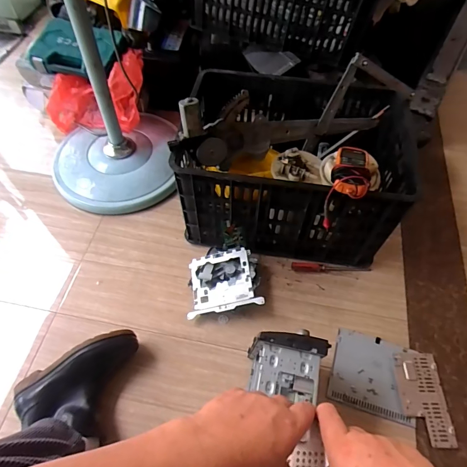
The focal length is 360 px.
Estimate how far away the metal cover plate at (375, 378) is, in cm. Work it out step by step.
Opposite edges: (327, 393), (415, 420)
Actual span ≈ 19.9 cm
Span in the image = √((415 − 327)² + (420 − 393)²) = 92 px
Distance = focal length × actual span / span in the image = 360 × 19.9 / 92 = 77.9 cm
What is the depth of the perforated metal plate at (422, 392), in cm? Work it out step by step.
Opposite edges: (409, 349), (437, 448)
Actual span ≈ 21.1 cm
Span in the image = √((437 − 409)² + (448 − 349)²) = 103 px
Distance = focal length × actual span / span in the image = 360 × 21.1 / 103 = 73.7 cm
